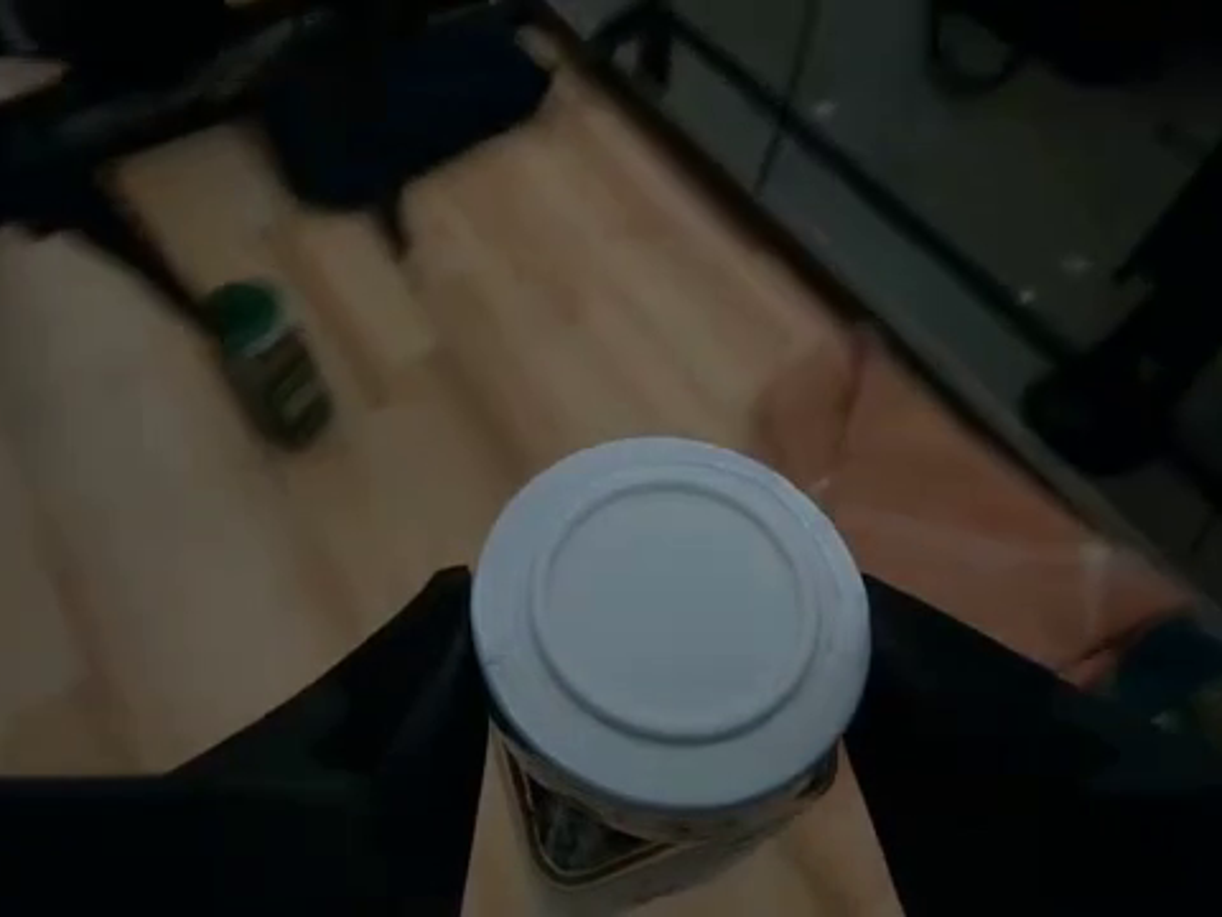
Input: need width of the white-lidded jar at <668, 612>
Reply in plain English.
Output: A grasp on the white-lidded jar at <668, 612> requires a jaw opening of about 1.8in.
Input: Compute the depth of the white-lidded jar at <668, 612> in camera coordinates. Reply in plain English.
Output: The distance between the lens and the white-lidded jar at <668, 612> is 3.7in.
